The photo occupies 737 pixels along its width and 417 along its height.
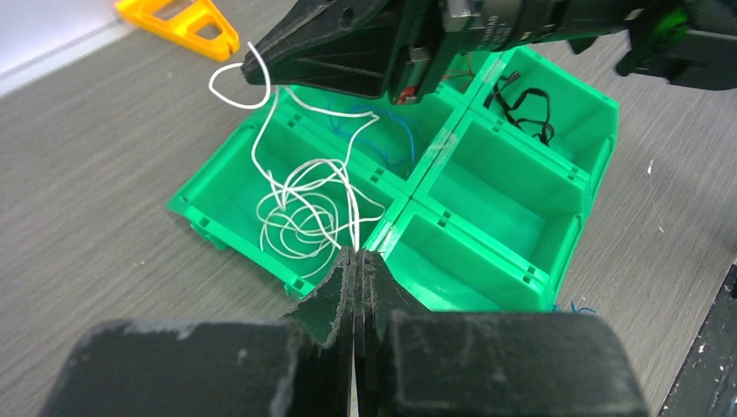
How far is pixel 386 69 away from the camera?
7.90 inches

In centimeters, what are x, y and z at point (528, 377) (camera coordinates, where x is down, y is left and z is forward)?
(1.4, -1.3, 3.1)

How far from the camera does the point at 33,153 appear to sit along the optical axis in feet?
1.18

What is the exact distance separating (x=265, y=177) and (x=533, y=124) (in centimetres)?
33.9

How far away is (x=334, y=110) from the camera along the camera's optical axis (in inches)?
17.20

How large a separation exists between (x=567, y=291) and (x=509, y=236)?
0.290 feet

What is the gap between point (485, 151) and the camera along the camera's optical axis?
40.2cm

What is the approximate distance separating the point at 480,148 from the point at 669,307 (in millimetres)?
300

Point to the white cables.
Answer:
(304, 204)

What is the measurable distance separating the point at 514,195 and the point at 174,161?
0.37m

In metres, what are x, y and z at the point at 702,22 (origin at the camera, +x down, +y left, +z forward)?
(-0.083, -0.148, 0.165)

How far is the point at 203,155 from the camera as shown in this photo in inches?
15.46

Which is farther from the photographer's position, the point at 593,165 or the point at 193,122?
the point at 593,165

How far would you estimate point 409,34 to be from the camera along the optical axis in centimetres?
17.3

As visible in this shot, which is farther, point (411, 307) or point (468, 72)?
point (468, 72)

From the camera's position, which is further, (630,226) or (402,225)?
(630,226)

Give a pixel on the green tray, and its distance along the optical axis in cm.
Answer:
(600, 130), 44.7 cm

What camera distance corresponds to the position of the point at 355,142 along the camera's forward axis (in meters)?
0.43

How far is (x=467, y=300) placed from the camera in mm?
391
